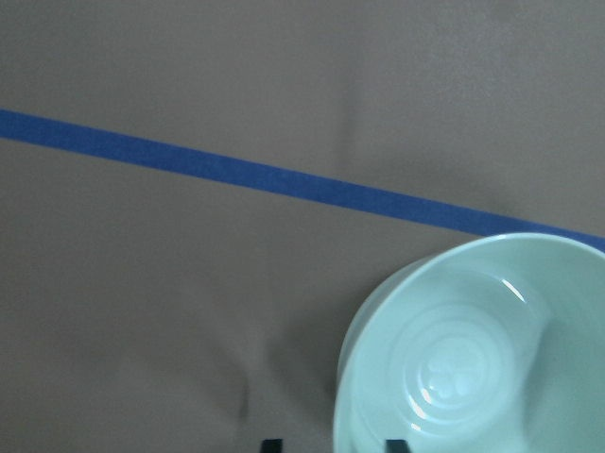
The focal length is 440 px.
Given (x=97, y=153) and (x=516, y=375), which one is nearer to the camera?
(x=97, y=153)

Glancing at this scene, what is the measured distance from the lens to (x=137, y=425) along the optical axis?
0.168m

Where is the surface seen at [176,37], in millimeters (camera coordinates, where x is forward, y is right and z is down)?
(163, -47, -71)

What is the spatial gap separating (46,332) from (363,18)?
0.169 m

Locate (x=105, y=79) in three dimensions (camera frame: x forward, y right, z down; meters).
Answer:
(0.160, -0.072, -0.055)

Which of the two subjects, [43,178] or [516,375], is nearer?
[43,178]

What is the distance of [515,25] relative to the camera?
17.9cm

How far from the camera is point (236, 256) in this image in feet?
0.556

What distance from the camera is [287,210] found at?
17.1 cm

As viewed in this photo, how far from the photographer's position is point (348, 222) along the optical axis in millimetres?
174

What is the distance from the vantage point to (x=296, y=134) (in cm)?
17.0

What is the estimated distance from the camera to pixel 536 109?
182 millimetres

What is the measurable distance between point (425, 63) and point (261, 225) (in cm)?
9.2

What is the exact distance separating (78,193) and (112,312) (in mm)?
46

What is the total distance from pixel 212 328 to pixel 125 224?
5.1 cm

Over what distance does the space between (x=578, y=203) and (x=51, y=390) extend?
0.224 m

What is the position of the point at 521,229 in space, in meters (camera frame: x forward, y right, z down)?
(0.184, 0.091, 0.000)

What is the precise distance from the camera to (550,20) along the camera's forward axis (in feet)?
0.595

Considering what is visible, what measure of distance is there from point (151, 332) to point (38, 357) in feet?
0.136

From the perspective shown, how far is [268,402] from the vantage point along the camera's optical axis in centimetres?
17.4
